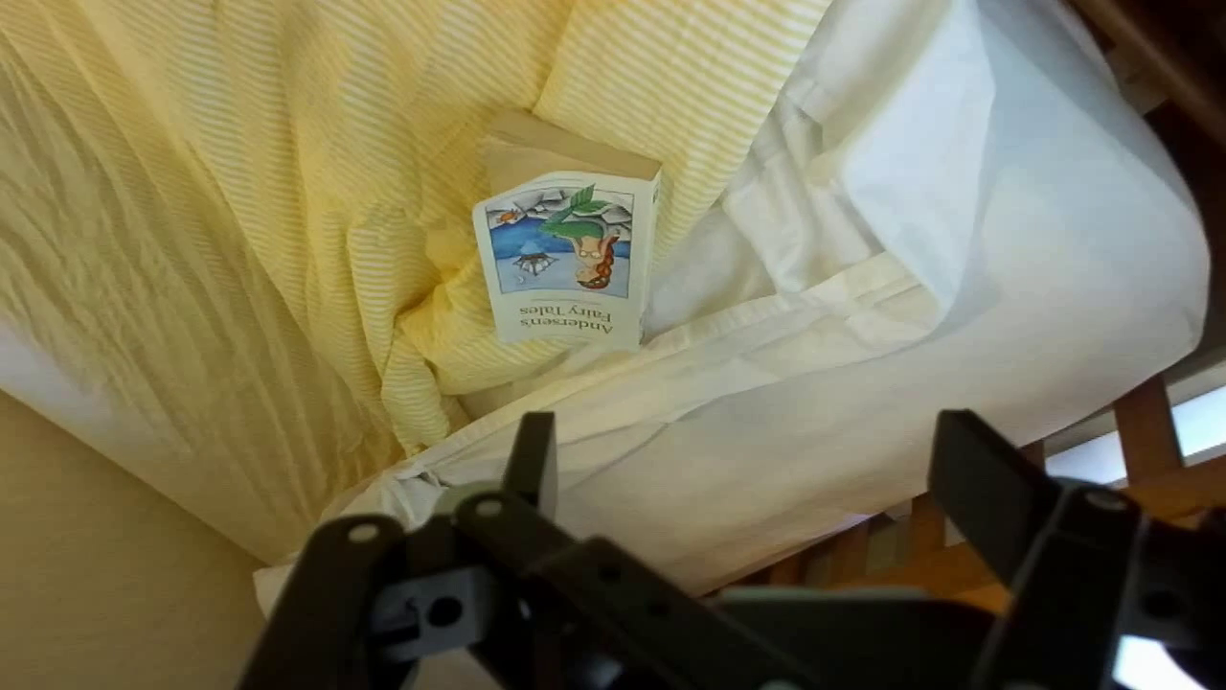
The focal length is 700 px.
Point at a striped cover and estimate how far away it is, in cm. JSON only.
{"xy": [244, 178], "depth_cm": 65.0}
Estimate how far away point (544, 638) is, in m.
0.098
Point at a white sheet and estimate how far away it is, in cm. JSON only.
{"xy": [747, 434], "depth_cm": 65.3}
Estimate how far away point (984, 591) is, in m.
0.559
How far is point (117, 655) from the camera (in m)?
1.292
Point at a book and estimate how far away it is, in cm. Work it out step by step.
Pixel: (563, 223)
Edges: (473, 222), (651, 242)
Apparent size = √((651 - 473)² + (242 - 222)²) = 179 px
Actual size ≈ 12.9 cm
Distance from the camera = focal length × actual size / apparent size = 700 × 12.9 / 179 = 50.4 cm
